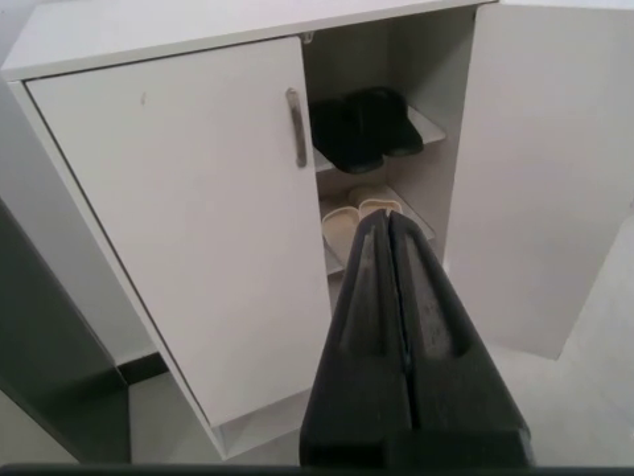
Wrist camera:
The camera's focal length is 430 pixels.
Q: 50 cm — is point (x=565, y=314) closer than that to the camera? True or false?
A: false
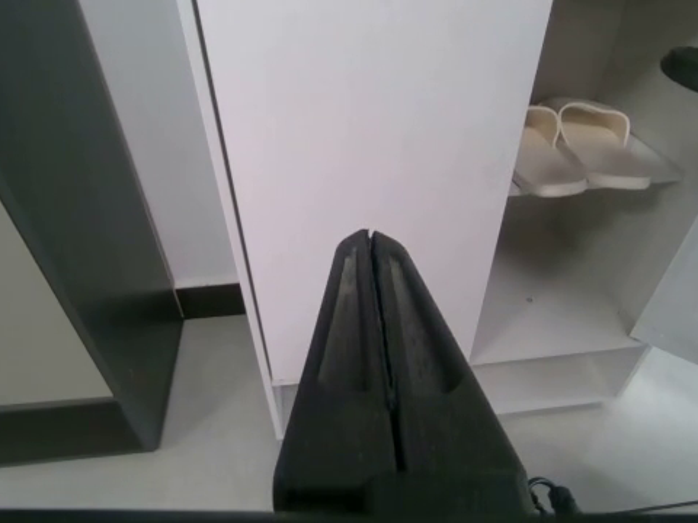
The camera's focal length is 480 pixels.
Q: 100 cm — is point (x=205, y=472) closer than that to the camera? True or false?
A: true
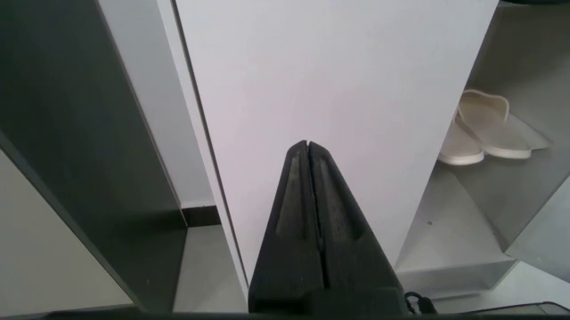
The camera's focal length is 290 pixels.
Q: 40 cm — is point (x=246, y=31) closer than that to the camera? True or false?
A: true
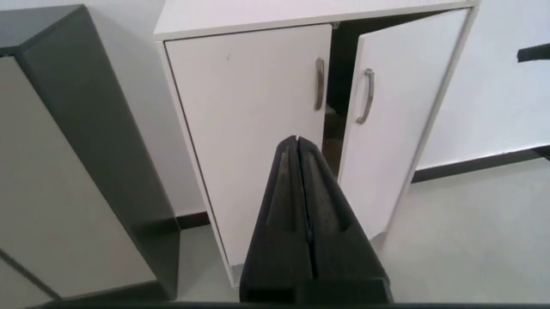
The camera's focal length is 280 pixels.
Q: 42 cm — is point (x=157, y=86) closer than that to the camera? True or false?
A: false
